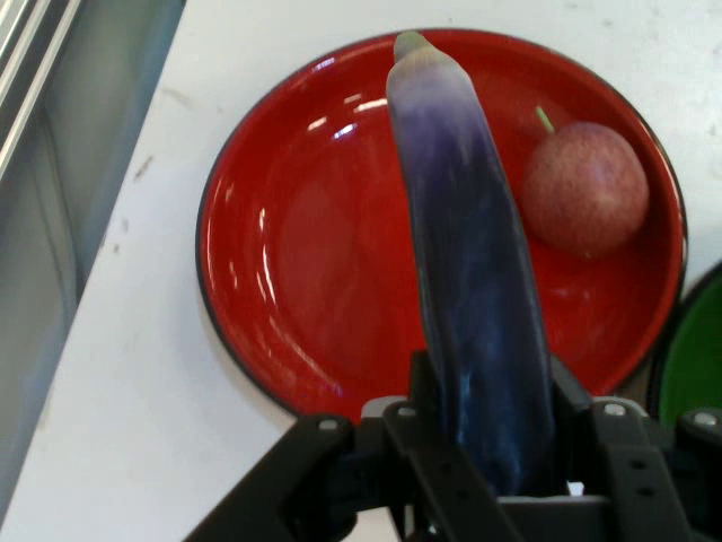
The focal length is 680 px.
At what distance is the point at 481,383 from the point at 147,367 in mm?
261

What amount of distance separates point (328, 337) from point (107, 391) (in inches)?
4.76

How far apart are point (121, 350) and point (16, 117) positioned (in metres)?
0.19

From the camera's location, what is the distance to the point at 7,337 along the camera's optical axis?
1.487 feet

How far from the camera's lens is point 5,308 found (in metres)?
0.45

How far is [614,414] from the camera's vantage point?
13.4 centimetres

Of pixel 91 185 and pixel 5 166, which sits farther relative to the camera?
pixel 91 185

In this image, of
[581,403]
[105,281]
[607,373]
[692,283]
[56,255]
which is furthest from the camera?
[56,255]

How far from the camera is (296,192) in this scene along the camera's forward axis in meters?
0.39

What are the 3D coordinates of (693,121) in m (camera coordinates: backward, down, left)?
(-0.388, -0.084, -0.187)

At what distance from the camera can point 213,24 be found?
1.504 feet

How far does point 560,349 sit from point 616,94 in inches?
5.36

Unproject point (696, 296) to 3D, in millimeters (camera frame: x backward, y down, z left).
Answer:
(-319, 12, -155)

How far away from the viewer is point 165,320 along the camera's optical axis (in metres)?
0.38

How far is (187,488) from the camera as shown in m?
0.34

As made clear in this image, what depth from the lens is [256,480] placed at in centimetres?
11.3

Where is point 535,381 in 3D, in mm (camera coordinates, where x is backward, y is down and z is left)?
(-150, 24, -38)

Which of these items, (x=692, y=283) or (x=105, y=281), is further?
(x=105, y=281)

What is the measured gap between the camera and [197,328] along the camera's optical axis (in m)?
0.37

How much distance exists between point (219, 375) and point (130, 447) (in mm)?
56

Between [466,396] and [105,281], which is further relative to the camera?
[105,281]

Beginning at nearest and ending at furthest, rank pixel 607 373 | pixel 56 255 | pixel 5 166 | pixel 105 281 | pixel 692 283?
1. pixel 607 373
2. pixel 692 283
3. pixel 105 281
4. pixel 5 166
5. pixel 56 255

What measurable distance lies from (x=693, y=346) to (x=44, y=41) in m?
0.44
